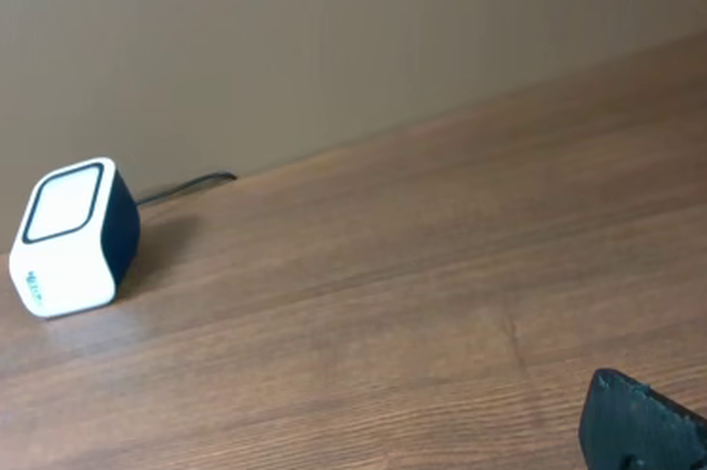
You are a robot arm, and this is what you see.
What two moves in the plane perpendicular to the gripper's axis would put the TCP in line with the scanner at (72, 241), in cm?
Left: 17.4 cm, then down: 18.6 cm
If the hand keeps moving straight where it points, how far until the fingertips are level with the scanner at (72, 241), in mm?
~351 mm
